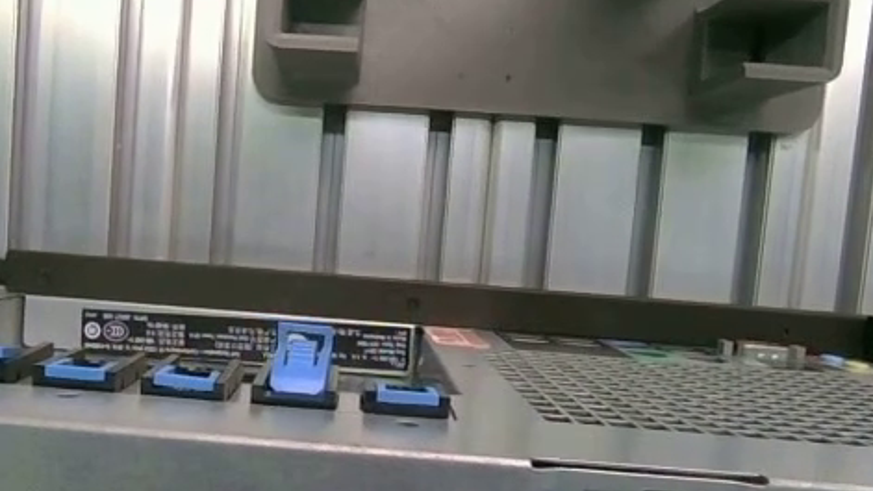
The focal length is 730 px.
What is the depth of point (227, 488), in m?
0.112
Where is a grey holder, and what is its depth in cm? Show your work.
Pixel: (771, 39)
Edge pixels: (696, 43), (842, 51)
Size in the image = sqrt((842 - 696)^2 + (51 - 43)^2) = 146 px
Physical size: about 4.6 cm
Depth = focal length * physical size / size in the image = 730 * 4.6 / 146 = 23.0 cm
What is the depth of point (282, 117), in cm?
27.7
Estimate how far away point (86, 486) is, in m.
0.112
